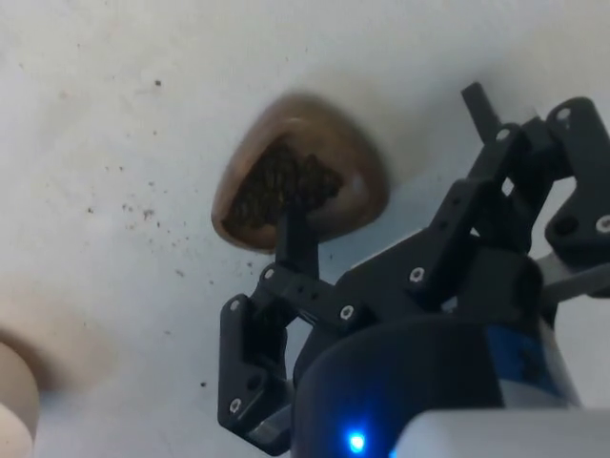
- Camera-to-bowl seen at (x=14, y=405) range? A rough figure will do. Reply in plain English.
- Its depth is about 0.37 m.
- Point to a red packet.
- I don't see the red packet anywhere in the frame.
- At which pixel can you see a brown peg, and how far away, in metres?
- I can't see the brown peg here.
